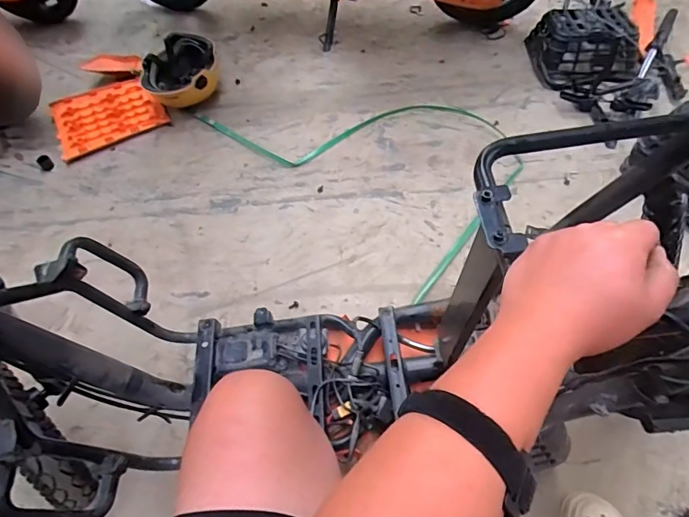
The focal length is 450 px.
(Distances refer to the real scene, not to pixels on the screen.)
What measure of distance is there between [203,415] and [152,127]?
3.976 feet

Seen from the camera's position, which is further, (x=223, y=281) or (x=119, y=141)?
(x=119, y=141)

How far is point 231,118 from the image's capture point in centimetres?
141.6

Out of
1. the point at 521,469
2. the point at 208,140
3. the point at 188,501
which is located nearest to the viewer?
the point at 521,469

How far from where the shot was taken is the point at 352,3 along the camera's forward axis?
1.772m

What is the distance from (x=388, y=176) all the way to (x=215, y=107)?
61.9 centimetres

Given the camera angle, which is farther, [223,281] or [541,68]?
[541,68]

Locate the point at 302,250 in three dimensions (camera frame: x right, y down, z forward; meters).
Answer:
(-0.108, -0.020, 1.146)

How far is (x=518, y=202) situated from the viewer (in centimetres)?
118.0

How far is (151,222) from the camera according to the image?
119.4cm

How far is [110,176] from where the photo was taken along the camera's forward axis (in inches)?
51.76

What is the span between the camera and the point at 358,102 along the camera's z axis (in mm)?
1443

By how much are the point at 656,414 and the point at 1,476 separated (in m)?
0.798

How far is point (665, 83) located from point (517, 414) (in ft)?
5.258

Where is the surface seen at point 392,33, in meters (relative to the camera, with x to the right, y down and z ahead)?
(0.178, -0.829, 1.666)

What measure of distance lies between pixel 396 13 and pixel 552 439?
63.10 inches

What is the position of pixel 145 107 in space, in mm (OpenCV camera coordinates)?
(-641, -486, 1458)

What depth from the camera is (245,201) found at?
1.226m

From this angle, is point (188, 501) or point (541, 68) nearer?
point (188, 501)

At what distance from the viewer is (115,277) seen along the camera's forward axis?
1.103m

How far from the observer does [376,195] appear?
4.027 feet

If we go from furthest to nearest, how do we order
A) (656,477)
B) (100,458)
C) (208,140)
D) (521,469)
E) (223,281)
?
(208,140)
(223,281)
(656,477)
(100,458)
(521,469)

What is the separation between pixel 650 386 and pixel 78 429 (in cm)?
97.5
